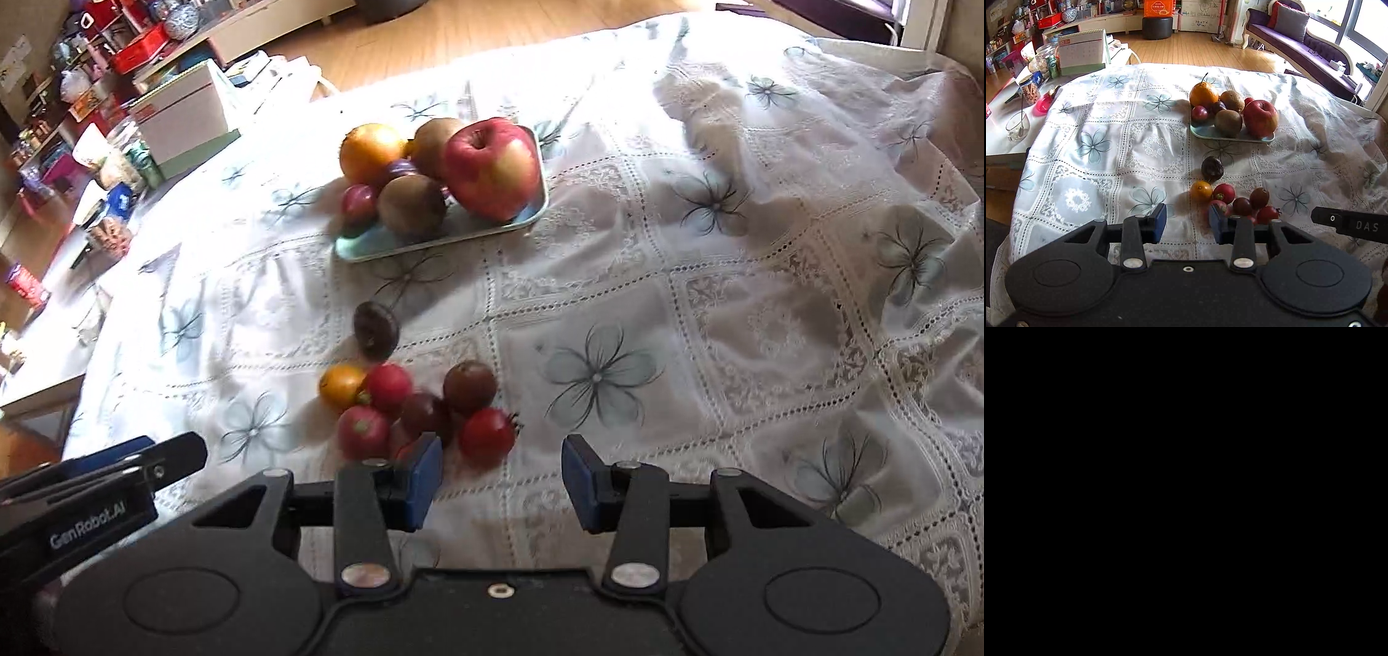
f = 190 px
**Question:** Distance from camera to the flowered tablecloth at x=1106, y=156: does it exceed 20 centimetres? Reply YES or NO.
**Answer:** YES

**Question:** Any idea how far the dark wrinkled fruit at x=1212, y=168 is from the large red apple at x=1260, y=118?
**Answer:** 14.3 centimetres

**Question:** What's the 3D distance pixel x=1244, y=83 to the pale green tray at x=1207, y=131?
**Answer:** 28.1 centimetres

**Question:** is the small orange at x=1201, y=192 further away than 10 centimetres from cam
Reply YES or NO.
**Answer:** YES

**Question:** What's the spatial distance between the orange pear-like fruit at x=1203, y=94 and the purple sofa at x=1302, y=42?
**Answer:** 202.0 centimetres

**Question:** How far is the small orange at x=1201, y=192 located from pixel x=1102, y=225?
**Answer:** 22.8 centimetres

